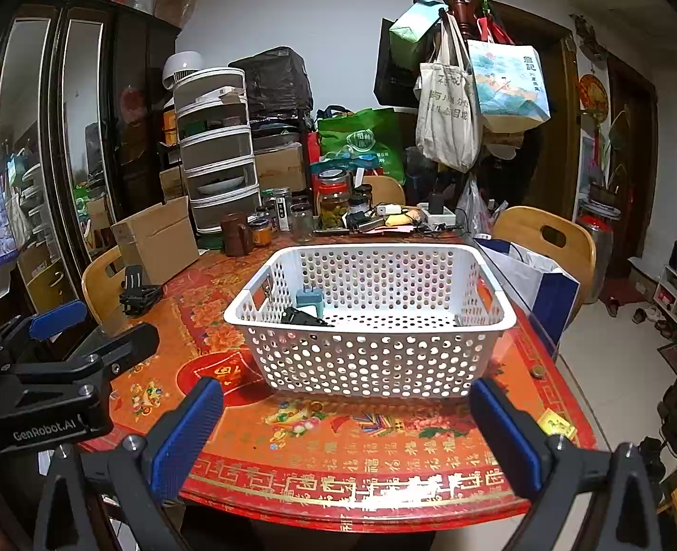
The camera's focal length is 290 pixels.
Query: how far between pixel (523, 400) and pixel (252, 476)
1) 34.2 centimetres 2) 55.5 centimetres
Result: 1) 34.2 centimetres
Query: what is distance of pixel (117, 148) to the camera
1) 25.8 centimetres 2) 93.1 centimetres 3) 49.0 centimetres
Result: 2) 93.1 centimetres
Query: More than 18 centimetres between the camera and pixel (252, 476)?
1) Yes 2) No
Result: 1) Yes
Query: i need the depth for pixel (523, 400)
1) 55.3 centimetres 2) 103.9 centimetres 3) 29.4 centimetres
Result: 3) 29.4 centimetres
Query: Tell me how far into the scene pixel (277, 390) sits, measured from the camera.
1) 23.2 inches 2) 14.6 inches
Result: 2) 14.6 inches
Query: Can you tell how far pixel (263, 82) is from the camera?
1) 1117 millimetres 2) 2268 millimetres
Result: 1) 1117 millimetres
